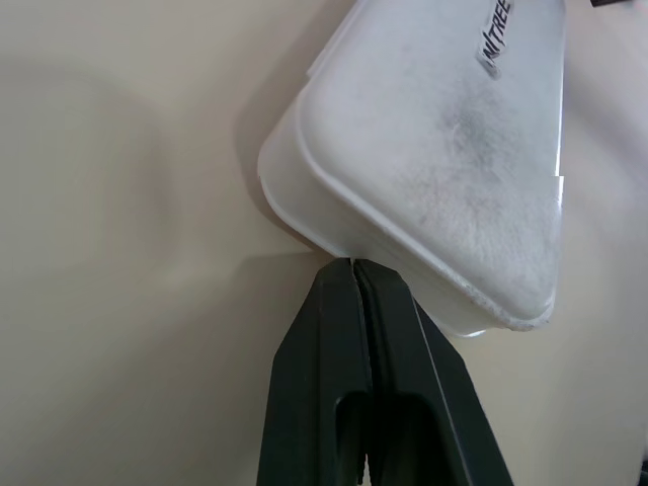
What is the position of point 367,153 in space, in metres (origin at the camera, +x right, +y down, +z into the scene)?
(0.009, -0.018, 0.081)

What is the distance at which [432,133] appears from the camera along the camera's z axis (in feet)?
0.307

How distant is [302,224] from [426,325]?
0.039 metres

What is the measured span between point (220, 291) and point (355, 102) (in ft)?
0.165

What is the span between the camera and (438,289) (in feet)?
0.305

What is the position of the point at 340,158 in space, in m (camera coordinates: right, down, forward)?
(0.003, -0.017, 0.079)

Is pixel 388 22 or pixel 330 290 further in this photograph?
pixel 388 22

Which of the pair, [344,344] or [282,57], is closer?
[344,344]

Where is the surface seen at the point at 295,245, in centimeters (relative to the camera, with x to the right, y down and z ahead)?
(-0.7, 0.0, 10.1)

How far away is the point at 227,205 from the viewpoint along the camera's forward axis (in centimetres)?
9.5

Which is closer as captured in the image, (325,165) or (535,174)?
(325,165)

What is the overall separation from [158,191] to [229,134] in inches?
0.95

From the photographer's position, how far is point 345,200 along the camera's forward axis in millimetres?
81

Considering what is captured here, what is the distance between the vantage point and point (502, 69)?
0.120 m

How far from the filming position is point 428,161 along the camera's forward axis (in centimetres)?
9.0

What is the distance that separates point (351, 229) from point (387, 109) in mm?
28

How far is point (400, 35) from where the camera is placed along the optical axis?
9.9 cm

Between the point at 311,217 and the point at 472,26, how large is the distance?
0.262 feet

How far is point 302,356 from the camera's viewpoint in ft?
0.203

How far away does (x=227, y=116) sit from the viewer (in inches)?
3.99

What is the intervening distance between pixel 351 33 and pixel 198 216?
5.6cm
